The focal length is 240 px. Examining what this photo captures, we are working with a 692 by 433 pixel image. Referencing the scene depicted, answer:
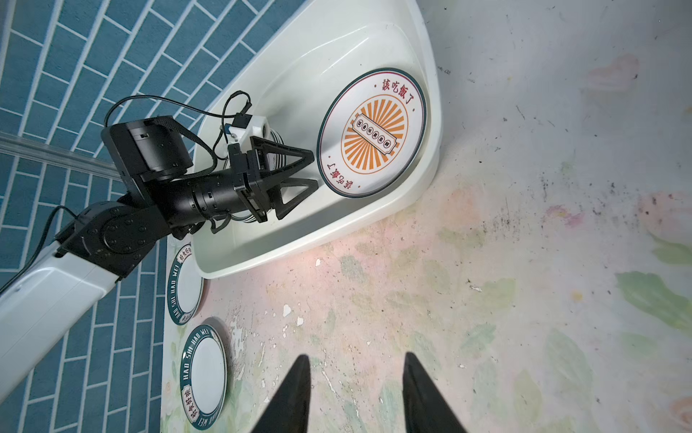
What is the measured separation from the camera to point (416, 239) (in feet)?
1.015

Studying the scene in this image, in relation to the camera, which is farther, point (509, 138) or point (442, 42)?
point (442, 42)

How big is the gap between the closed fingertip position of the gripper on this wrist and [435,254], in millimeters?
225

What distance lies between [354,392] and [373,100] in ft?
1.263

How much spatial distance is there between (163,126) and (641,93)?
47.0cm

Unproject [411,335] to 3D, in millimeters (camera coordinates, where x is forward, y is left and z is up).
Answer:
(295, -72, -123)

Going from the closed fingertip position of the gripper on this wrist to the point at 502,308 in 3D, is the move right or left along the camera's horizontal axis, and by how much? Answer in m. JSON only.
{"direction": "right", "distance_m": 0.156}

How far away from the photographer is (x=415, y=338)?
291 mm

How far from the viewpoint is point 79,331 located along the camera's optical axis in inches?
22.42

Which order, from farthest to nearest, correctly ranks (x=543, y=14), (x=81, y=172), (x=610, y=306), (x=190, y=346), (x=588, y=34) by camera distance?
(x=81, y=172) > (x=190, y=346) > (x=543, y=14) > (x=588, y=34) > (x=610, y=306)

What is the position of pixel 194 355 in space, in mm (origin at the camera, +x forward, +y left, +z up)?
(544, 351, -270)

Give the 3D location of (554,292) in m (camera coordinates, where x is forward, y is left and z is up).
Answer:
(0.229, -0.190, -0.058)

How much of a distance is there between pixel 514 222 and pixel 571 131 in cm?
9.7

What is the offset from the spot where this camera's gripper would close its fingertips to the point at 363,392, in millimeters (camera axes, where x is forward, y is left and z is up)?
(223, -16, -152)

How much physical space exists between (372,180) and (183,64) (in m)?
0.472

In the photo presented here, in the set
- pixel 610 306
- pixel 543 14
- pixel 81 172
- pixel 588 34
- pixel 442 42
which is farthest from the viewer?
pixel 81 172

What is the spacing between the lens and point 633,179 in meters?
0.212

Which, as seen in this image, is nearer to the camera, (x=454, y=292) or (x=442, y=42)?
(x=454, y=292)

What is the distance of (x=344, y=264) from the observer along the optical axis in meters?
0.365

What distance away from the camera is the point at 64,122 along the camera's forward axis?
555 mm

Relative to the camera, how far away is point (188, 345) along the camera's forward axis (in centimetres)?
54.5

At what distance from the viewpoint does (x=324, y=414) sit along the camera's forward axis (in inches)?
13.55

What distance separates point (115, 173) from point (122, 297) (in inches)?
13.16

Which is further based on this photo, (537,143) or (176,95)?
(176,95)

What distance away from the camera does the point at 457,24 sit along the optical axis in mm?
322

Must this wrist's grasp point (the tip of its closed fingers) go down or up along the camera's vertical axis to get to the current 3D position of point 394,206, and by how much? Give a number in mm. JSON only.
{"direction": "up", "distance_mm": 69}

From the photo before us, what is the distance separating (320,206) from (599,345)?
351mm
